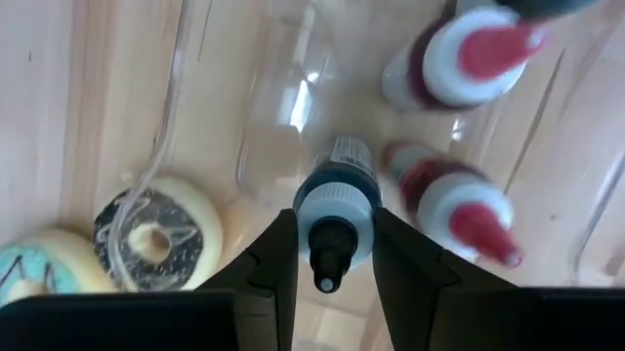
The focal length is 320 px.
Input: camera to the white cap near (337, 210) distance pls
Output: Somewhere near 9.7 cm.
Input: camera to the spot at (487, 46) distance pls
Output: Somewhere near 8.8 cm.
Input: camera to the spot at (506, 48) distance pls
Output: Somewhere near 8.5 cm.
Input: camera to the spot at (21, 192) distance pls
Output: Somewhere near 22.6 cm.
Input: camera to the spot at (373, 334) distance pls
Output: Somewhere near 22.7 cm.
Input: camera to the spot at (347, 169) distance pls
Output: Somewhere near 11.4 cm.
